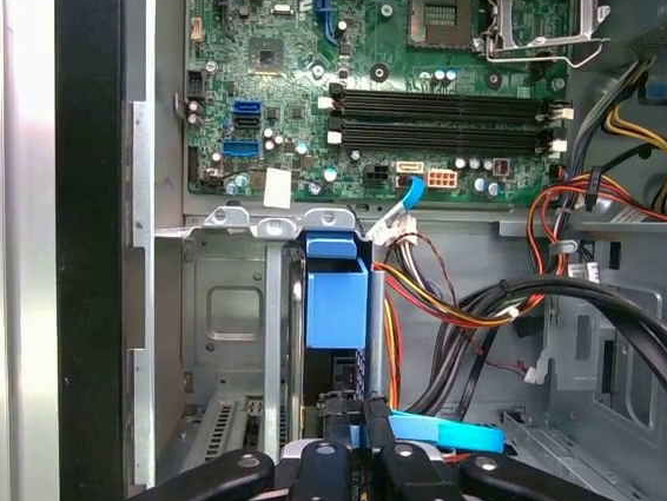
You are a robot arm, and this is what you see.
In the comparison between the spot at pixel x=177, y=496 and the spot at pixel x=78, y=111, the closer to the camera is the spot at pixel x=177, y=496.
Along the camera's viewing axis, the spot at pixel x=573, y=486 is 100 mm out.
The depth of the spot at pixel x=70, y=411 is 137 mm.
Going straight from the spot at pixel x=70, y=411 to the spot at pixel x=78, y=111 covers 90 mm.
